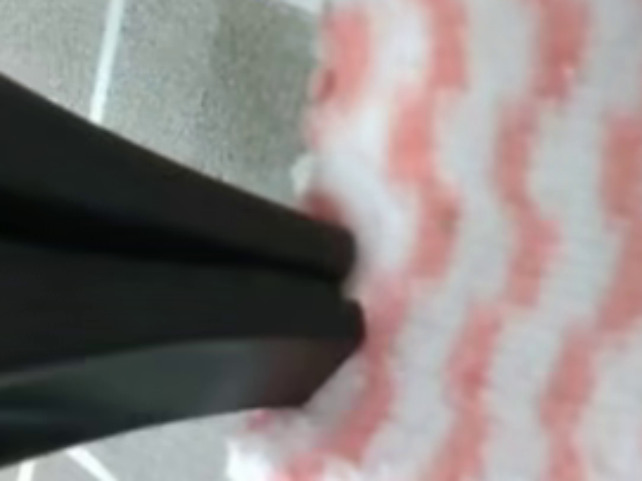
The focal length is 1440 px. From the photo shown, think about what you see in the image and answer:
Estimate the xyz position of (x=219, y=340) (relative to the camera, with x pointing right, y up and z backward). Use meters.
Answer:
(-0.010, -0.010, -0.143)

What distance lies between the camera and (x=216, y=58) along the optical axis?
191 millimetres

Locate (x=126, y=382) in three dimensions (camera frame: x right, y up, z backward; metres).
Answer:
(-0.019, -0.014, -0.142)

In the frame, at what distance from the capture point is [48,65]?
21.2 cm

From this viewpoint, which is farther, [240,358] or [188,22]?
[188,22]

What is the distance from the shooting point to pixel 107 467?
8.50 inches

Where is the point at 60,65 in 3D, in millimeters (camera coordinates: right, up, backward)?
(-38, 26, -211)

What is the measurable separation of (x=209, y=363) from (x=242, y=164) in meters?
0.05

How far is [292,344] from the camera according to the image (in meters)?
0.15

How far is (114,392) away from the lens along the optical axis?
14.3cm

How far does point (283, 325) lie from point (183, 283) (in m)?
0.01

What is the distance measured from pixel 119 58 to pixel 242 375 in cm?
6.6

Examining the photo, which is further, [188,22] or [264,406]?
[188,22]

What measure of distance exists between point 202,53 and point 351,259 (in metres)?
0.04

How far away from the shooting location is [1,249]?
0.13 meters

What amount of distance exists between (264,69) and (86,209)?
56 millimetres

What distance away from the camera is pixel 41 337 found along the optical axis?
0.13 m

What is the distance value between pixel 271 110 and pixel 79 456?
66 mm

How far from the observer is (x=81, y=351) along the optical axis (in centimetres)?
13.1

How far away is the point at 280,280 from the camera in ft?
0.51
